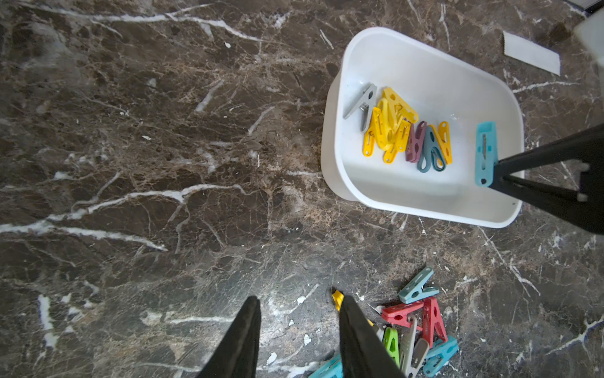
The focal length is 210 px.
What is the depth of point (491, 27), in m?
0.353
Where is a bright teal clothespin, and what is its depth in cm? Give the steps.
Pixel: (487, 158)
Edge pixels: (486, 122), (486, 186)
Span in pixels = 186 - 122 = 64 px
True span ≈ 5.6 cm
Depth = focal length * true span / span in pixels = 210 * 5.6 / 64 = 18.4 cm
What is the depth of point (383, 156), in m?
0.266
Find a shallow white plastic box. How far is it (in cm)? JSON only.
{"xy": [451, 92], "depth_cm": 26.7}
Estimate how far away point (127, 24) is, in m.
0.197
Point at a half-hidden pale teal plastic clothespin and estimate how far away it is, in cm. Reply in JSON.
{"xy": [414, 292], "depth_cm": 25.3}
